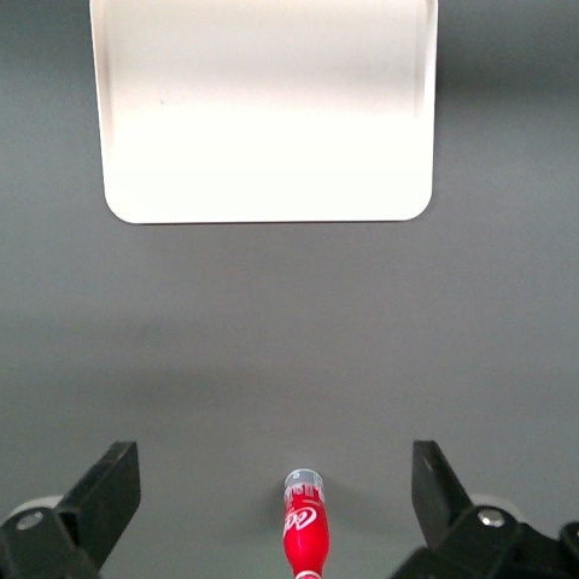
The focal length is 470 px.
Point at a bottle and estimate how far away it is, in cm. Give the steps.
Pixel: (306, 530)
Edge pixels: (285, 524), (327, 524)
Apparent size = 327 - 285 = 42 px
Physical size ≈ 4.8 cm
Depth = focal length * physical size / apparent size = 470 * 4.8 / 42 = 53.7 cm
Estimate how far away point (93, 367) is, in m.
0.575
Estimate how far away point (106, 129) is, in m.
0.523
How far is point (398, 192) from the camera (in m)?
0.549
